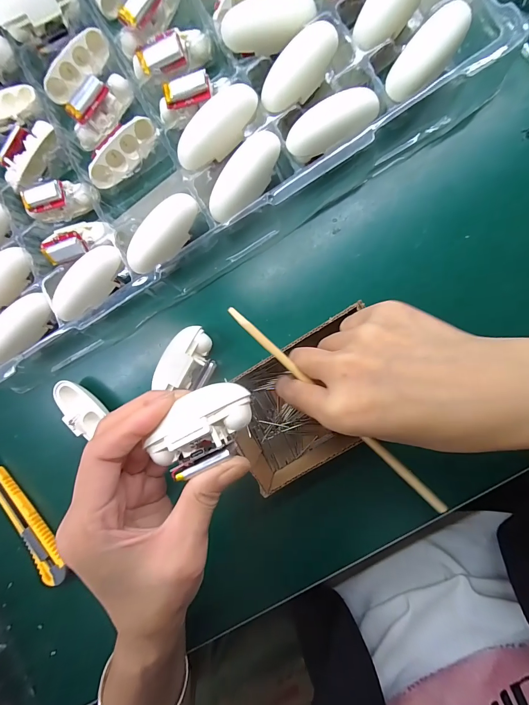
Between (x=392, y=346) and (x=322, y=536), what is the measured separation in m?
0.192

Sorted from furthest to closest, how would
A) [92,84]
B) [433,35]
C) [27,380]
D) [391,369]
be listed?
[27,380]
[92,84]
[433,35]
[391,369]

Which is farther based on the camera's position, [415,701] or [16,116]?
[16,116]

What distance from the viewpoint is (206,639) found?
26.1 centimetres

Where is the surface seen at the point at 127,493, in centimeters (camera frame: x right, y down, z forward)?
(-7.8, 8.0, 18.1)

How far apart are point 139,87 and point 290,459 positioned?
1.009 ft

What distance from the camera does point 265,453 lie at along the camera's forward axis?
24.9 centimetres

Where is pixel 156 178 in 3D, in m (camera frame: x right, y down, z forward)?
(-0.091, -0.147, 0.270)

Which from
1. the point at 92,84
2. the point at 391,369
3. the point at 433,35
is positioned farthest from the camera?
the point at 92,84

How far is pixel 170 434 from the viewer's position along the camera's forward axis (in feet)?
0.545

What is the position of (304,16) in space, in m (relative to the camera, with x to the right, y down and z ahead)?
(0.028, -0.234, 0.223)

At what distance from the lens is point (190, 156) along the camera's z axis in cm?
22.6

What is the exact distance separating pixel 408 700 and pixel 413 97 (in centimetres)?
40.2

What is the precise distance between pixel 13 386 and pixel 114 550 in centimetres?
20.5

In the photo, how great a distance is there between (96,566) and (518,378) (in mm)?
216

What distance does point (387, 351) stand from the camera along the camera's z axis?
0.159 meters

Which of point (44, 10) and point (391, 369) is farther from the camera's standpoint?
point (44, 10)

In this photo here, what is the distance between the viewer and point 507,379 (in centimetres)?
14.5

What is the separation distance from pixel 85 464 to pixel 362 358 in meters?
0.147

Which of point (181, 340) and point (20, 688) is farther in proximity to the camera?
point (20, 688)

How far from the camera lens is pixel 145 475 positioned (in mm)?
196

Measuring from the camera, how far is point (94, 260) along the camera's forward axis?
236mm

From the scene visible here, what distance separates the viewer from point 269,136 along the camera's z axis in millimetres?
217
